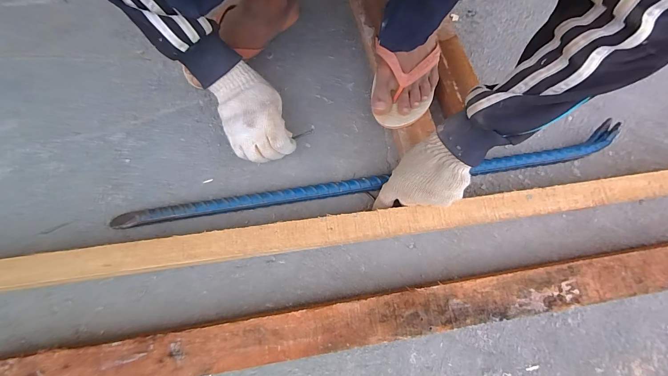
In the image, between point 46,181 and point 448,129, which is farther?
point 46,181

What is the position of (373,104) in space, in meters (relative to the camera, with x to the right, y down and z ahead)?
(0.059, -0.123, 0.443)

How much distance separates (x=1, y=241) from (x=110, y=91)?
0.258 meters

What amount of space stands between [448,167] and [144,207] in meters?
0.422

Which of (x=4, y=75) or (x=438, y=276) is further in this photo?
(x=4, y=75)

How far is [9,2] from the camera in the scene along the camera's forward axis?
1.800ft

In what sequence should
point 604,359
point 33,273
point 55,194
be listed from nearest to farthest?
point 33,273
point 604,359
point 55,194

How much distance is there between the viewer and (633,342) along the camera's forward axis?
1.314 ft

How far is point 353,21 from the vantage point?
1.755 feet

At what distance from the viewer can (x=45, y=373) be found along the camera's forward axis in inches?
12.73

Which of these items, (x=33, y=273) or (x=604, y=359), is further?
(x=604, y=359)

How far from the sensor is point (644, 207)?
44.9 centimetres

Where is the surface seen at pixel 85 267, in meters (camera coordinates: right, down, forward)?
(-0.297, 0.095, 0.358)

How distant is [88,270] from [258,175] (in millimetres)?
235

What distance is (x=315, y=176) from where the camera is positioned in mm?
465

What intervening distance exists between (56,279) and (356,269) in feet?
1.197

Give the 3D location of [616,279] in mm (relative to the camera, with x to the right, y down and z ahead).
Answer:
(358, 117, 381)

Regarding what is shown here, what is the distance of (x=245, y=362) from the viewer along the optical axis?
344 millimetres

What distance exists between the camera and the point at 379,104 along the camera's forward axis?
17.17 inches

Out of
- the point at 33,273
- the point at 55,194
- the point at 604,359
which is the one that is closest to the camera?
the point at 33,273

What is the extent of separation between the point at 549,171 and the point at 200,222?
536mm

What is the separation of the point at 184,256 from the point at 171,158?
17.4 centimetres

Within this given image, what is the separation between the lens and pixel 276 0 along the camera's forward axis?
0.443 m
